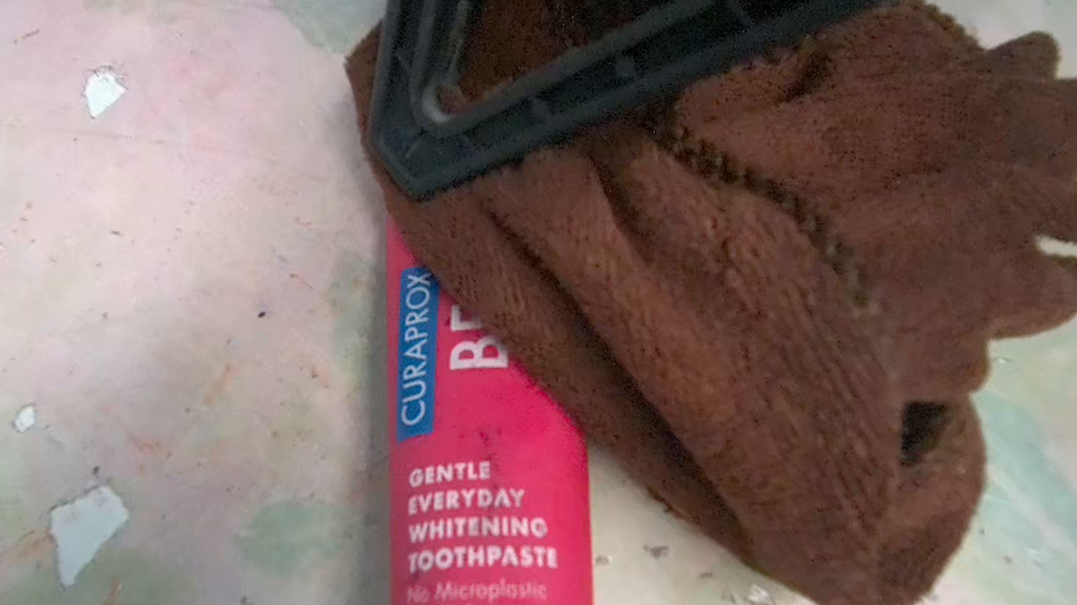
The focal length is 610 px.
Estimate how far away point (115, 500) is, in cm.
11.2
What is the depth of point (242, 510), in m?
0.112
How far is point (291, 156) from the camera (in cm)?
13.2
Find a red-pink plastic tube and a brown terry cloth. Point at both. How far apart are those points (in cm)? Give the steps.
Red-pink plastic tube: at (489, 458), depth ≈ 9.0 cm
Brown terry cloth: at (779, 359), depth ≈ 8.2 cm
Gap across the image ≈ 4.2 cm
Depth gap = 9.0 − 8.2 = 0.8 cm
Straight-line distance = √(gap across the image² + depth gap²) = √(4.2² + 0.8²) = 4.3 cm
